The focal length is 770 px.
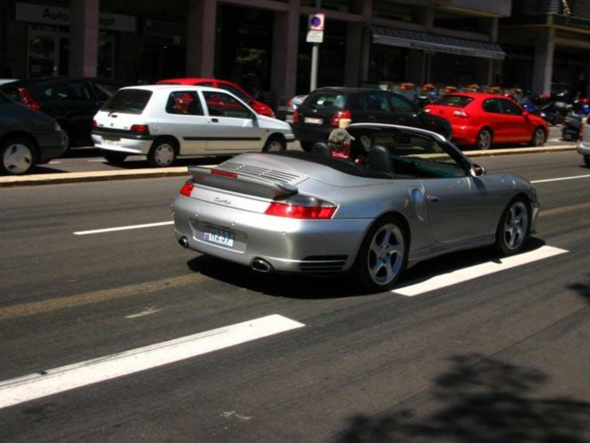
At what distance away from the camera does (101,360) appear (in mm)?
4928

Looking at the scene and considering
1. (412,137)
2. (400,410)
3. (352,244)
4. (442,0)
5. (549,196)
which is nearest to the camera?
(400,410)

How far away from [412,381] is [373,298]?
1.81 meters

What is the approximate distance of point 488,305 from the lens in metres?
6.65

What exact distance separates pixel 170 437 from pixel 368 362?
5.38 feet

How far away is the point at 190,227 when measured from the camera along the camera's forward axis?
687 cm

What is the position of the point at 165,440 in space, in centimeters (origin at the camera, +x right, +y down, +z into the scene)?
(-66, 111, 393)

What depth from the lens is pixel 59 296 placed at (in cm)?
626

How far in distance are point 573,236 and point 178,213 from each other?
18.4ft

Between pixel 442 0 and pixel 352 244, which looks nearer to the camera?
pixel 352 244

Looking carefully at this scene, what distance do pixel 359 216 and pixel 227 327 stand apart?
1493mm

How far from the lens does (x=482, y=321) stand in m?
6.17

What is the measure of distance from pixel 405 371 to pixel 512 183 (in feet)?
13.3

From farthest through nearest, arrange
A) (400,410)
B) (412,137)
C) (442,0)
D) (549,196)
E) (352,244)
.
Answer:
(442,0) → (549,196) → (412,137) → (352,244) → (400,410)

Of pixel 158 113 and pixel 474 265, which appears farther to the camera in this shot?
pixel 158 113

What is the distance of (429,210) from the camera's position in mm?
7147

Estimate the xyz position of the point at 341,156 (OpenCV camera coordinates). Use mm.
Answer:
(498, -696, 8236)

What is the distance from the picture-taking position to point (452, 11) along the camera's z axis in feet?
123

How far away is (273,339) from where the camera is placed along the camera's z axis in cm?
548

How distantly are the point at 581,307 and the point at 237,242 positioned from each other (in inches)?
122

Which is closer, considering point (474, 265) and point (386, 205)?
point (386, 205)

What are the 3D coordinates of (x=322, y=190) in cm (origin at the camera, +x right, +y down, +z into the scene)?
(23, -26, 642)

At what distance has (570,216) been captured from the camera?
11.6 meters
